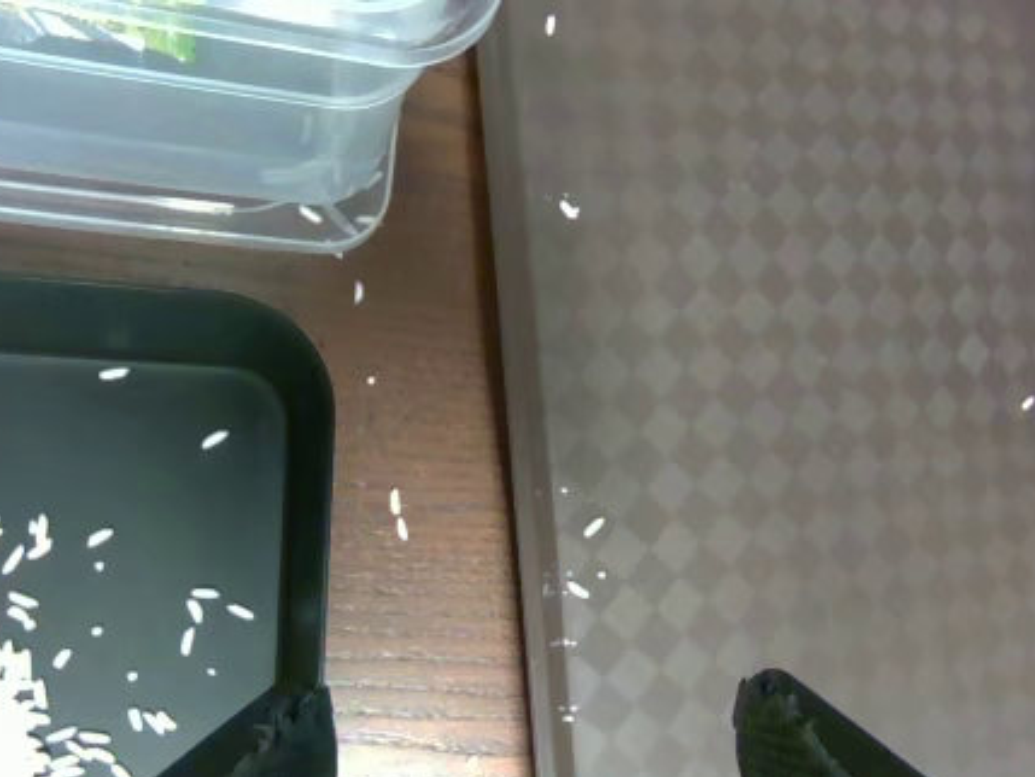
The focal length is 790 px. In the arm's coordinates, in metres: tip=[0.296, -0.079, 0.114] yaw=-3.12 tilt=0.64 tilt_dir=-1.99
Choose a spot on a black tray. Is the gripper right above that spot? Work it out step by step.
Black tray: at (85, 454)
Spot straight below the gripper: (383, 608)
Error right in the picture ≈ -0.075 m
Error up in the picture ≈ 0.039 m
Picture right, in the arm's axes = (cos(yaw), sin(yaw)) = (cos(-3.12), sin(-3.12)) = (-1.000, -0.022)
Picture up, in the arm's axes = (-sin(yaw), cos(yaw)) = (0.022, -1.000)
Move = error right · picture right + error up · picture up = -0.075 · (-1.000, -0.022) + 0.039 · (0.022, -1.000) = (0.076, -0.037) m
New position = tip + move = (0.296, -0.079) + (0.076, -0.037) = (0.372, -0.116) m
Length of the move = √(0.076² + (-0.037)²) = 0.085 m
Lined up (within 0.02 m)? 0.085 ≥ 0.02, so no
